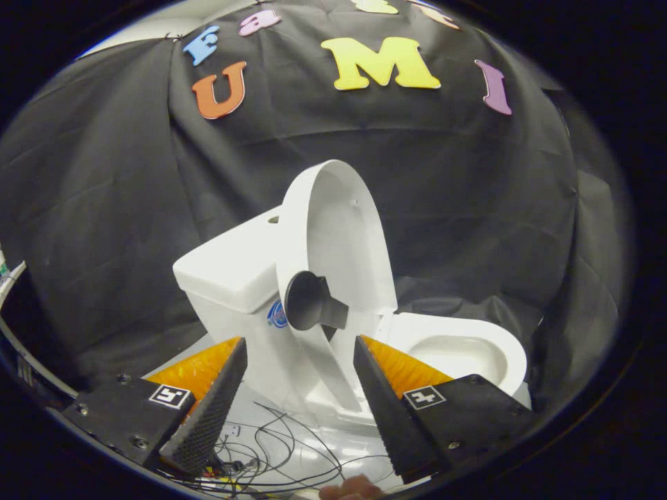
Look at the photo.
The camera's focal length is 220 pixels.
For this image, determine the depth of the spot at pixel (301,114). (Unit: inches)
29.5 inches.
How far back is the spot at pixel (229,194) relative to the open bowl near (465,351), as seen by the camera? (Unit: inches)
22.9 inches.
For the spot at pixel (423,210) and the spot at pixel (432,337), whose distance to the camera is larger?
The spot at pixel (423,210).
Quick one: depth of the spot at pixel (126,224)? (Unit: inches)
26.5 inches.
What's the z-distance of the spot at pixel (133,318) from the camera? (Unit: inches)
28.9 inches.
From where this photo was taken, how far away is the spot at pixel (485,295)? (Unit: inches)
40.1 inches.
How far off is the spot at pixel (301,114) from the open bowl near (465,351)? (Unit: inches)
42.1 inches.
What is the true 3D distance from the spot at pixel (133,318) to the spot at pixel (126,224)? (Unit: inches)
21.8 inches.
